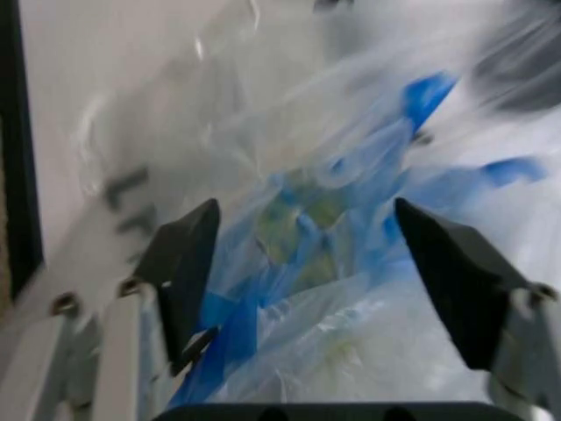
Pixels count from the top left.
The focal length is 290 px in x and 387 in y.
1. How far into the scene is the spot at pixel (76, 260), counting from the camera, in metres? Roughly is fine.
About 0.32 metres
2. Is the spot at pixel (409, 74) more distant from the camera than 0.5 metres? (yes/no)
No
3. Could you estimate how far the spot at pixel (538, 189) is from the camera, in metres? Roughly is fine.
About 0.17 metres
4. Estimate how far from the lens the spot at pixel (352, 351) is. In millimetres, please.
About 177 millimetres
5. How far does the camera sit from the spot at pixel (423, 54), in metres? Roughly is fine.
About 0.20 metres
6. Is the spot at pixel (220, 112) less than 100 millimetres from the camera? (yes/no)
No
